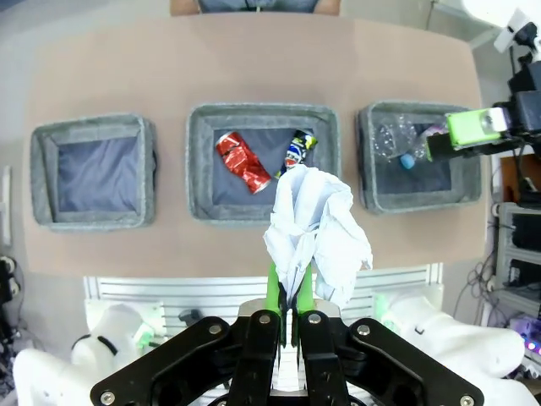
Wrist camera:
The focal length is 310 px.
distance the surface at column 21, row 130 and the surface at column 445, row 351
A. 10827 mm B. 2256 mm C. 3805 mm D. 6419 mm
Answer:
B
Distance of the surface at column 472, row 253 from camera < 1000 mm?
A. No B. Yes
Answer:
B
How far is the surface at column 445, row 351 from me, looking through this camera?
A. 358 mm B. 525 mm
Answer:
B
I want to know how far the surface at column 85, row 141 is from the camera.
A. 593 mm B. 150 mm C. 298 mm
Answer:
A
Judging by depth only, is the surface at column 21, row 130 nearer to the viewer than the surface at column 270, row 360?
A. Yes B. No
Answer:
B
